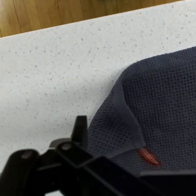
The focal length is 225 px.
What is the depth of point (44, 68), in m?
0.322
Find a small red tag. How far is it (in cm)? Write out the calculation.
Location: (149, 156)
Opposite edges: (140, 148), (157, 165)
Span in pixels = sqrt((157 - 140)^2 + (165 - 148)^2) = 24 px
Real span: about 3.5 cm
Depth = focal length * real span / span in pixels = 225 * 3.5 / 24 = 32.8 cm
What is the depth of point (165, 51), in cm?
28.8
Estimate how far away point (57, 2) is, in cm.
114.8
